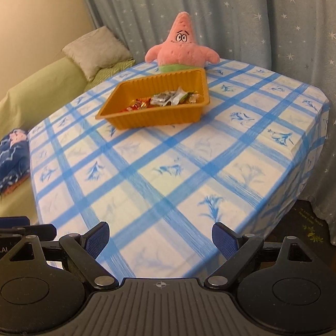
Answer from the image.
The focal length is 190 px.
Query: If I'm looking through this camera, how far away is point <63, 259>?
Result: 76 millimeters
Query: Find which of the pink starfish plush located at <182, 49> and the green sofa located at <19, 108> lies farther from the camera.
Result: the green sofa
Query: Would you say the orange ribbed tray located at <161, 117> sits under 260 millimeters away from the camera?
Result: no
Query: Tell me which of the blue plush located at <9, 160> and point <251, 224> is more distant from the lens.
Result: the blue plush located at <9, 160>
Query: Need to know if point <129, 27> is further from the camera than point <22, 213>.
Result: yes
